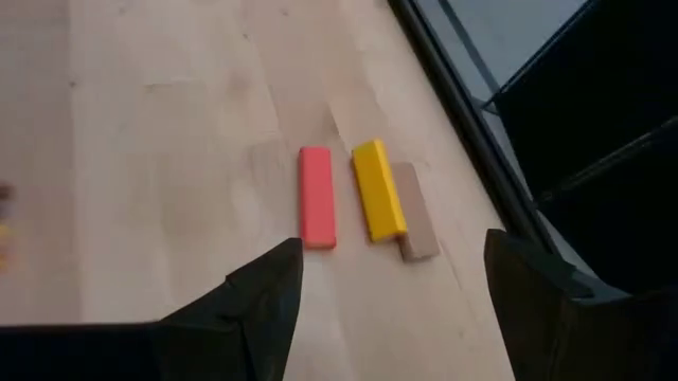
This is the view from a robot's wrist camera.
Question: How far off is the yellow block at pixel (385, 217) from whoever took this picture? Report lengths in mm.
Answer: ~240 mm.

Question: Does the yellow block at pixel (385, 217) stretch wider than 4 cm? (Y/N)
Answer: N.

